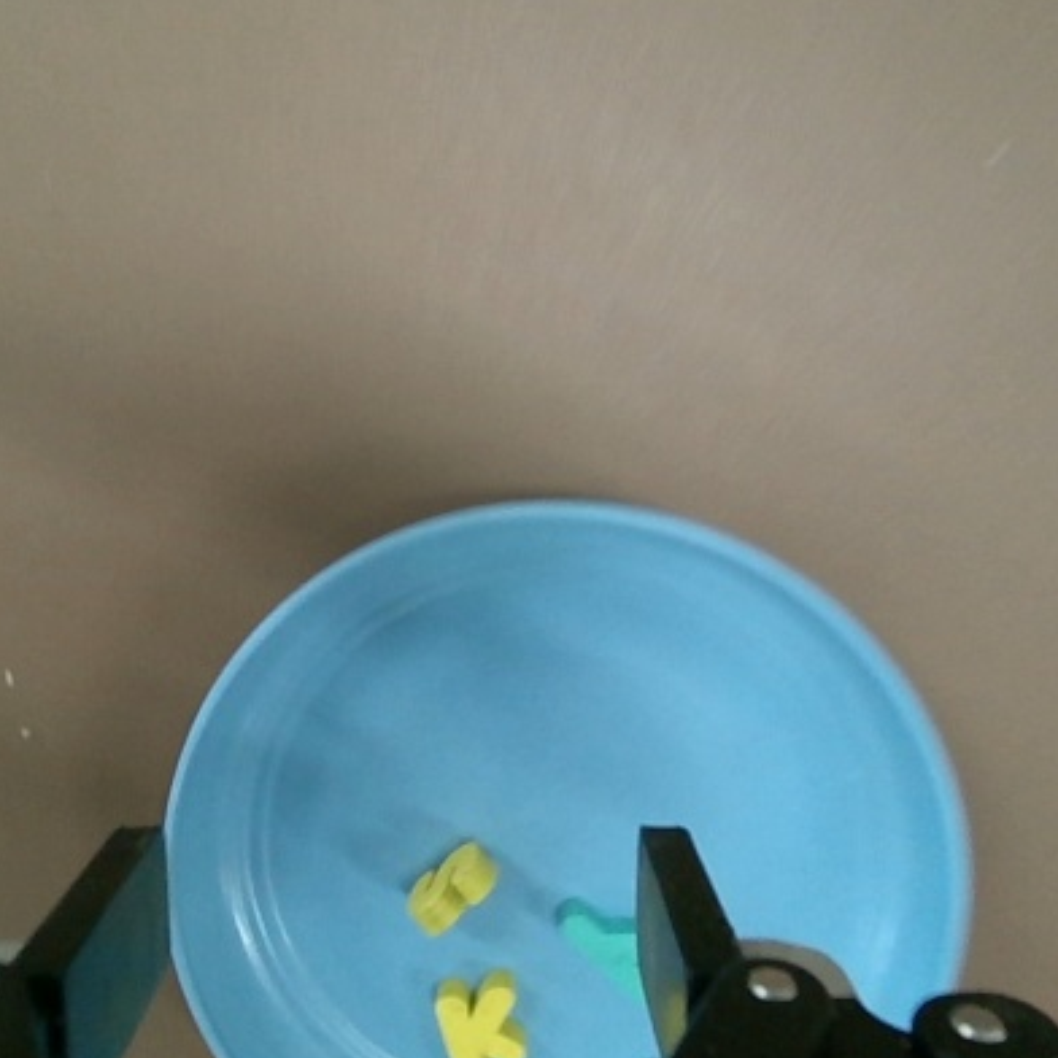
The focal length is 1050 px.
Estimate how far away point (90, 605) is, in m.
0.280
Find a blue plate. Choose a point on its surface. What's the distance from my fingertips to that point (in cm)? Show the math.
Where the fingertips would meet: pixel (401, 868), depth ≈ 16.4 cm
Blue plate: pixel (541, 678), depth ≈ 26.8 cm
Ahead = object depth − fingertip depth = 26.8 − 16.4 = 10.4 cm
Right of the fingertips ≈ 2.9 cm
Down from the fingertips ≈ -1.0 cm
Straight-line distance = √(ahead² + right² + down²) = √(10.4² + 2.9² + (-1.0)²) = 10.8 cm
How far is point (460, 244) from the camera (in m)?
0.262
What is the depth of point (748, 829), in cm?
27.0
